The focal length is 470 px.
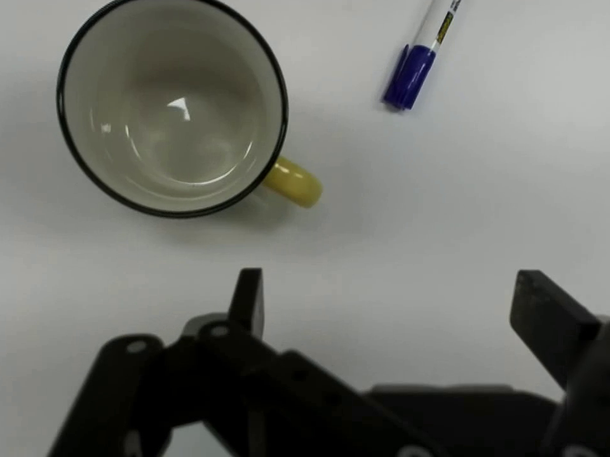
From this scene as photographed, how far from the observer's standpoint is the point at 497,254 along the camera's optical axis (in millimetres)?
323

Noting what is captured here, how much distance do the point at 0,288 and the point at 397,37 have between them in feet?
0.940

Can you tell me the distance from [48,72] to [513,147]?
295 mm

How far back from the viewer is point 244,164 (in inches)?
10.21

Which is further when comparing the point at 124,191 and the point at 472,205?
the point at 472,205

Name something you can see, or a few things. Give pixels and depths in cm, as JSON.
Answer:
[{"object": "handle", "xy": [295, 183], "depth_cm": 22.7}]

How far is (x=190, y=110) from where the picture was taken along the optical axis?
0.274 m

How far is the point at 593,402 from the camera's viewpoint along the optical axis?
84mm

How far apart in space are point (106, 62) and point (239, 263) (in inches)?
5.42

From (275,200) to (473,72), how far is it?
0.511 feet

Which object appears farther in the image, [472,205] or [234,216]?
[472,205]

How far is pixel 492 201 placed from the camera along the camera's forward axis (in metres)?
0.319

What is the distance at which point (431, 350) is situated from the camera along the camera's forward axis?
1.054 feet

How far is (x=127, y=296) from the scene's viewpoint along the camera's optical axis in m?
0.286

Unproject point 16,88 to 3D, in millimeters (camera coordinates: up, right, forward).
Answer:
(80, -165, 266)

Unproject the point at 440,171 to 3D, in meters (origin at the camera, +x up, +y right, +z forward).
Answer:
(0.038, 0.090, 0.312)

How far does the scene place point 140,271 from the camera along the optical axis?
0.938 feet

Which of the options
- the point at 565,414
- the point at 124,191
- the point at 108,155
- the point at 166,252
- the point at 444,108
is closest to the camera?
the point at 565,414
